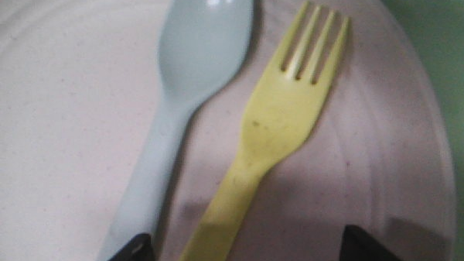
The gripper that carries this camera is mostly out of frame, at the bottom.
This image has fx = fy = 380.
<question>In the wrist-mounted camera's picture, how far above or below the tool's aim does the plate at column 81, row 91 appear (m)? Format: JSON Positive means down.</question>
<answer>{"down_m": -0.042}</answer>
<question>How far forward until the jaws are level with the yellow fork at column 289, row 94 (m)? Format: JSON</question>
<answer>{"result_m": 0.031}</answer>
<question>teleop check: sideways distance from claw to the plate at column 81, row 91 (m)? Format: JSON Use signs: + is right.</question>
<answer>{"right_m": -0.066}</answer>
<question>The yellow fork at column 289, row 94 is the target. How far do I shift sideways and vertically to align (m)? Format: JSON Use signs: + is right and down.</question>
<answer>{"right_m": 0.012, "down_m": -0.044}</answer>
<question>what's the forward distance to the plate at column 81, row 91 from the fingertips along the approach axis
I need it in m. Format: JSON</question>
<answer>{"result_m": 0.048}</answer>
